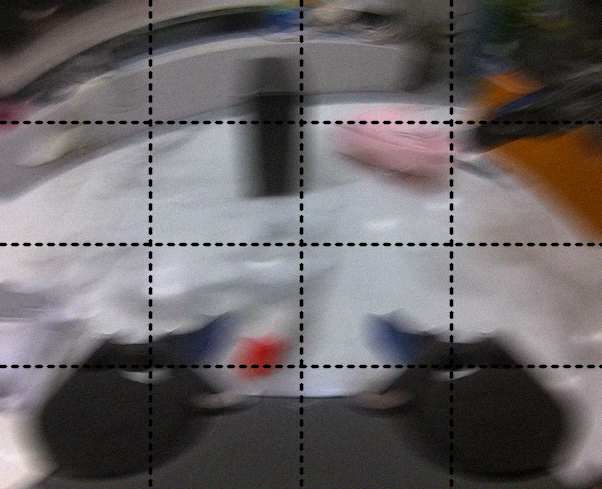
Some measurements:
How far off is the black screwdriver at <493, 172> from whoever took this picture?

29.3 cm

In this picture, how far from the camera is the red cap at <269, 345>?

15.4 cm

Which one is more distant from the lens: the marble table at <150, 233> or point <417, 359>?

the marble table at <150, 233>

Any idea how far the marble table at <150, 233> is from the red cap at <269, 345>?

14.4 cm

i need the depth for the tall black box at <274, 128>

18.8 cm

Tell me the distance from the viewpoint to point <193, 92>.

106.5 cm

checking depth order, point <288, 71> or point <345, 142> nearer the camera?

point <288, 71>

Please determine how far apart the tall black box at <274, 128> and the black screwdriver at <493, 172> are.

28.9 cm

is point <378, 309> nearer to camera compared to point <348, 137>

yes

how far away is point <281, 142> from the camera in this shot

20.0 cm

